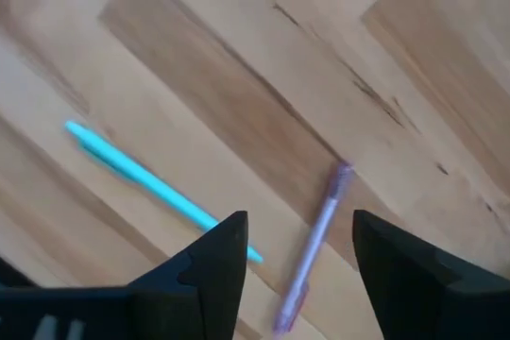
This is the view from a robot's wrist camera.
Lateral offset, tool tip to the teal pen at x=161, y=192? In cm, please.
8.3 cm left.
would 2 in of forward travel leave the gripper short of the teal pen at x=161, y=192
Yes.
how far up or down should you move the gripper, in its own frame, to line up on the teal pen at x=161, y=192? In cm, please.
2.5 cm down.
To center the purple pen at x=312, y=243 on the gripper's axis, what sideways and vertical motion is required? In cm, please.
1.4 cm right; 5.8 cm down.
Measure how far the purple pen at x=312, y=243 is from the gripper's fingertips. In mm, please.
Approx. 96 mm.
